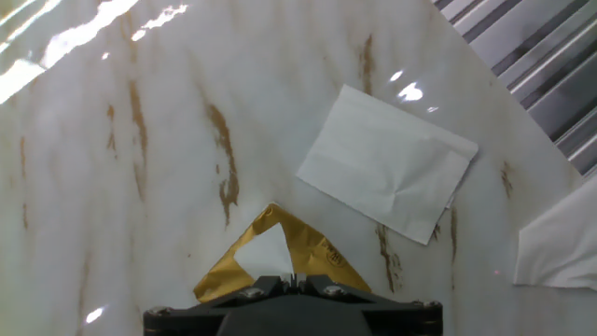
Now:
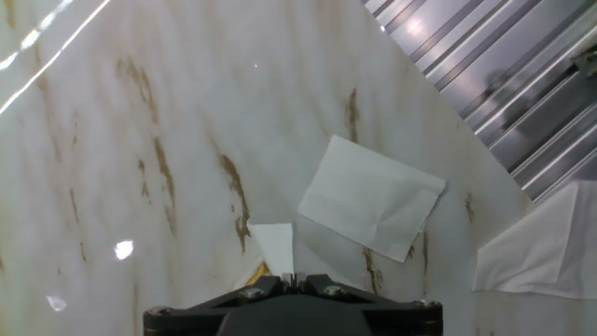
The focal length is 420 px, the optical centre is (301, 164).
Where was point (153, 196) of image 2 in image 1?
[121, 150]
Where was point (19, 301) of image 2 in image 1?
out of view
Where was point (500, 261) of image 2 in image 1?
[546, 248]
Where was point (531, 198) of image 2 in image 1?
[580, 171]
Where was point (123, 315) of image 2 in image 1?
[65, 303]
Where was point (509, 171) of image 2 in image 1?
[552, 138]
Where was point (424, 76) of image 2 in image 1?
[452, 24]
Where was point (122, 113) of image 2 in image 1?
[96, 49]
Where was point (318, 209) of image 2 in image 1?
[323, 174]
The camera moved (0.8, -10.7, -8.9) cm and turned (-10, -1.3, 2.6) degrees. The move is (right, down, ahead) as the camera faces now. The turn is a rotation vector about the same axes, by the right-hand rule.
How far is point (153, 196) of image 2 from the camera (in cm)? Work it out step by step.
Same point in image 1: (121, 150)
Lens distortion: small
With the camera's turn undone = (121, 150) rotated by (10, 1.3, -2.6) degrees = (127, 84)
Parallax in y = 84 − 196 = -112 px
Pixels from centre = 84 − 164 = -80 px
Depth = (focal length × move down − pixels from centre × move ahead) / parallax = (420 × (-10.7) − (-80) × (-8.9)) / (-112) = (-4494 − 712) / (-112) = -5206 / (-112) = 46.5 cm
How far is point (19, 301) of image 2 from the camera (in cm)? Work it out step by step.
Same point in image 1: out of view, so can't triangulate
Estimated depth ≈ 48.0 cm
